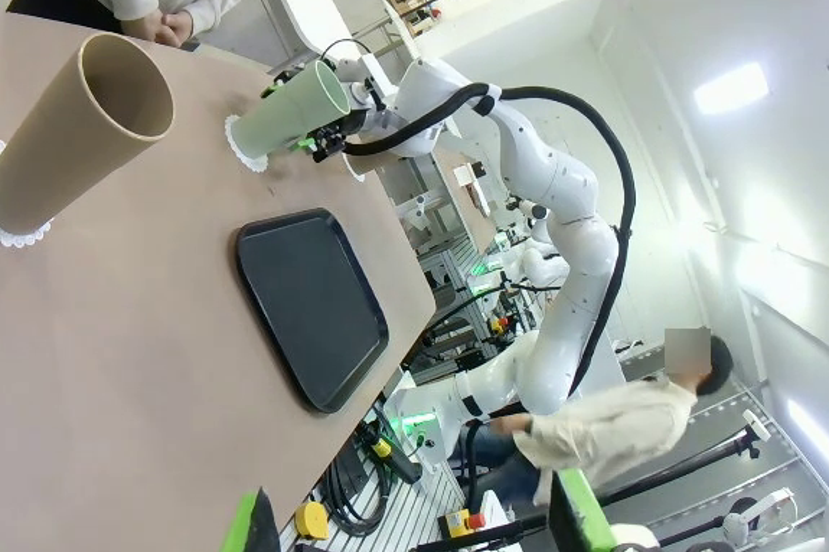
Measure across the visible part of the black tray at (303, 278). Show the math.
True size ≈ 26.5 cm
Endpoints: (274, 218), (355, 386)
Size in pixels = √((355 − 274)² + (386 − 218)²) = 187 px
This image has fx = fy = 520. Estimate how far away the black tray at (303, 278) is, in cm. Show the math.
Depth = focal length × true size ÷ size in pixels = 520 × 26.5 ÷ 187 = 73.7 cm
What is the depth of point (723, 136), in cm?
315.8
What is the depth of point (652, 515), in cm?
320.1
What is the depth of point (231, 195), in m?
0.64
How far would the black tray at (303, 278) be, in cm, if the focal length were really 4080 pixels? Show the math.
Depth = focal length × true size ÷ size in pixels = 4080 × 26.5 ÷ 187 = 578.2 cm
